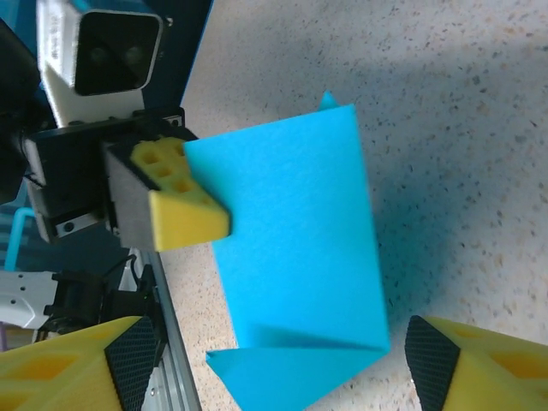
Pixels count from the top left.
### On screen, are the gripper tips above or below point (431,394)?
above

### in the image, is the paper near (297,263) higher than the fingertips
yes

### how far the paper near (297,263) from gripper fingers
5.5 centimetres

